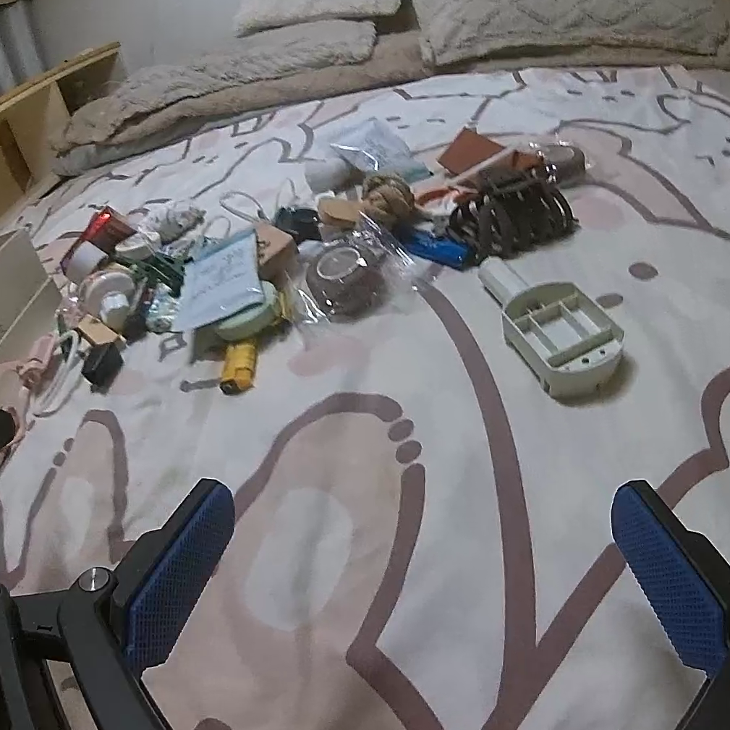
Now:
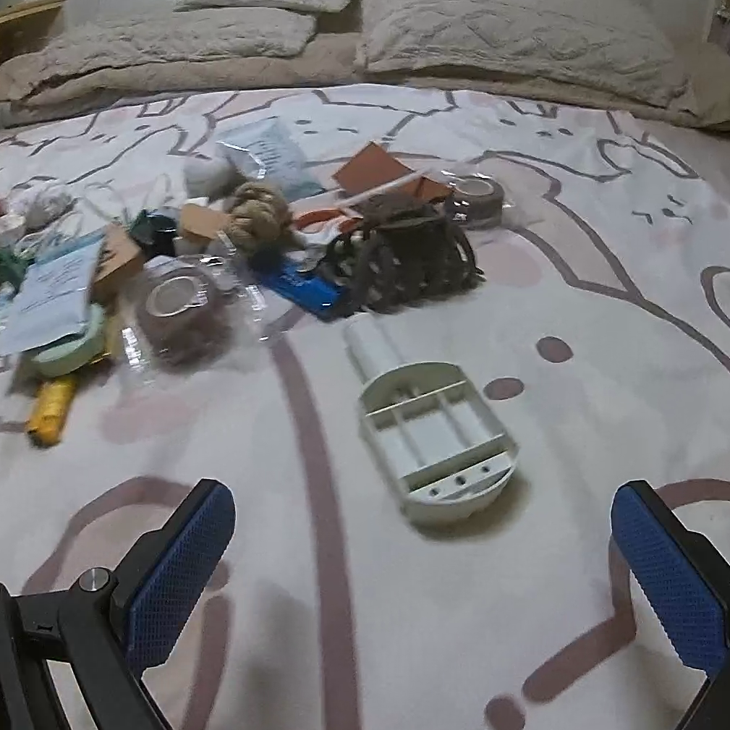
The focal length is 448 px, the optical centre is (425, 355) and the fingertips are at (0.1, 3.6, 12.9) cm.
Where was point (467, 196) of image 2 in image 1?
[554, 162]
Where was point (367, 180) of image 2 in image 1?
[469, 159]
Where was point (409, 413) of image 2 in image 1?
[541, 320]
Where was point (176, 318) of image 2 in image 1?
[346, 278]
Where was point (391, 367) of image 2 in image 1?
[522, 290]
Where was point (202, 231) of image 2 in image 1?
[343, 216]
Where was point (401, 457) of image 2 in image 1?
[541, 348]
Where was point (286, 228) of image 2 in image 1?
[412, 206]
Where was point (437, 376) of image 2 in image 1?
[557, 292]
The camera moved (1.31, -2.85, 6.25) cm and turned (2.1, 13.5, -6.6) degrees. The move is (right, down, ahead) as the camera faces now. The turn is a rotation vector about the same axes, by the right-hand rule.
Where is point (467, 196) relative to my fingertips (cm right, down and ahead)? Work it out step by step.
Same point in image 1: (554, 162)
Lens distortion: too large to triangulate
Estimated depth ≈ 31.0 cm
Right of the camera ≈ 3.0 cm
Down from the camera ≈ -11.6 cm
Offset = (right, down, depth) - fingertips = (3.0, -11.6, 31.0) - (0.1, 3.6, 12.9) = (2.9, -15.2, 18.1) cm
If I closed now, would that point be between the fingertips? no
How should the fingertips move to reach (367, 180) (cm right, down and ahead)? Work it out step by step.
Same point in image 1: (469, 159)
Lens distortion: too large to triangulate
Estimated depth ≈ 31.7 cm
Right of the camera ≈ -4.3 cm
Down from the camera ≈ -13.2 cm
Offset = (right, down, depth) - fingertips = (-4.3, -13.2, 31.7) - (0.1, 3.6, 12.9) = (-4.4, -16.8, 18.8) cm
If I closed now, would that point be between the fingertips? no
